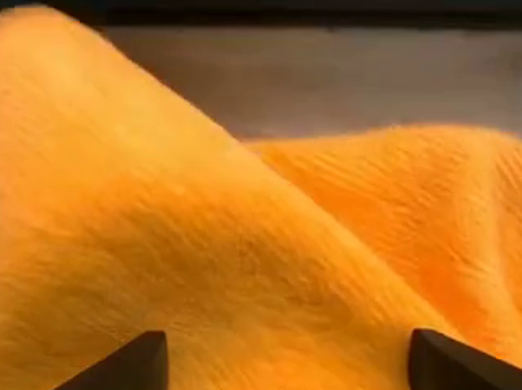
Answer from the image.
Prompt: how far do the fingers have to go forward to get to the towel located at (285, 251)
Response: 0.7 centimetres.

